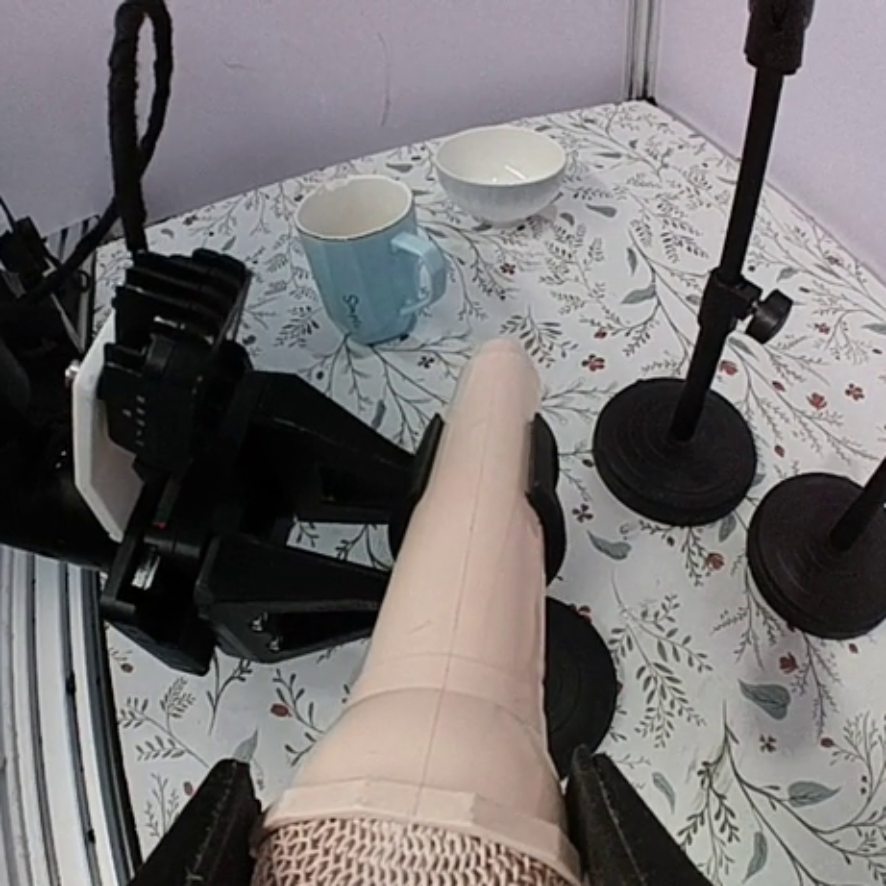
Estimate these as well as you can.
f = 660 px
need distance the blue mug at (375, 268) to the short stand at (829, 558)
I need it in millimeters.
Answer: 342
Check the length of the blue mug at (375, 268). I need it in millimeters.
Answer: 125
